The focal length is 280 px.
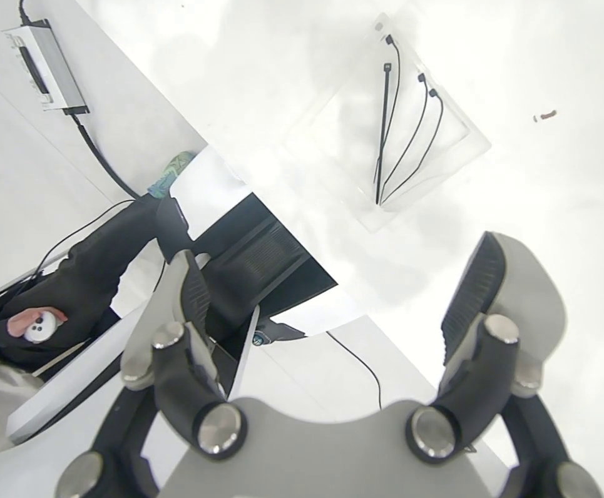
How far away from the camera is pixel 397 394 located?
1.436m

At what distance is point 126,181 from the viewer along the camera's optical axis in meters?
1.245

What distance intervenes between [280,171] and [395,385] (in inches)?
57.70

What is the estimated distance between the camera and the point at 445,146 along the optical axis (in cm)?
18.7

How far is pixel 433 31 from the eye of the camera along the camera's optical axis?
156 millimetres

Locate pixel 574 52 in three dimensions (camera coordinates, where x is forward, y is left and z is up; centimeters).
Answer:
(13.8, -15.6, 11.3)

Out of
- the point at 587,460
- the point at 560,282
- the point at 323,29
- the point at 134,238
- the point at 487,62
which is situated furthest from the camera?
the point at 134,238

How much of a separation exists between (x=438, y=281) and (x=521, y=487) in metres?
0.202

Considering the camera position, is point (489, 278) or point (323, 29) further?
point (323, 29)

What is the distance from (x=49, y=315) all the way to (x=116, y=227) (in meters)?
0.259

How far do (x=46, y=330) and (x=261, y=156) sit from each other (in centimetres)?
83.7

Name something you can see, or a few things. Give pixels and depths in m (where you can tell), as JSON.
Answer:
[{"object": "flat clear tray", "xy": [468, 136]}, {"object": "white table", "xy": [531, 17], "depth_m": 0.137}]

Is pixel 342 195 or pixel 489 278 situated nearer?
pixel 489 278

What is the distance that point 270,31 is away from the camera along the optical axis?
0.614ft

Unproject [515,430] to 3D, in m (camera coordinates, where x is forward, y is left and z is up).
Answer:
(0.071, -0.057, -0.048)

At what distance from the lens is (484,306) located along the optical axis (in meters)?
0.080

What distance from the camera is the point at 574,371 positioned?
0.251 m

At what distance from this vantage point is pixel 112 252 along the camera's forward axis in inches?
33.02
